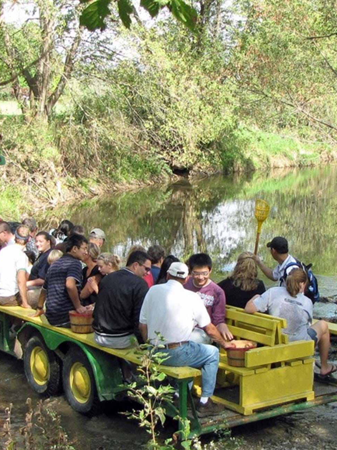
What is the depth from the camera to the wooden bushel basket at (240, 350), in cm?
602.7
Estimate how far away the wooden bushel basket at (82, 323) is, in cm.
689.1
